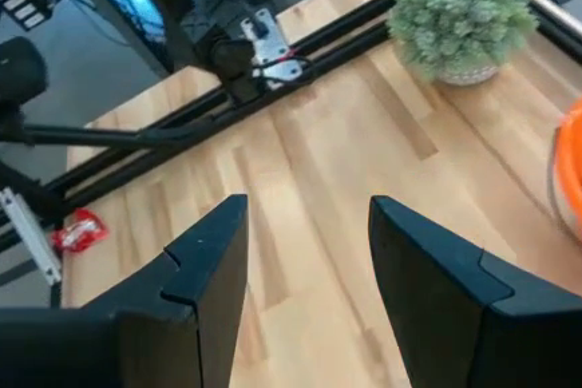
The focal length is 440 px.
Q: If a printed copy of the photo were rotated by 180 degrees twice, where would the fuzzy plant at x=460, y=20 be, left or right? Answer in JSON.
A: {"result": "right"}
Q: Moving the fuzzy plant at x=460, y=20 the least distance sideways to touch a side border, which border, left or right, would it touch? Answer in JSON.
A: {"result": "right"}
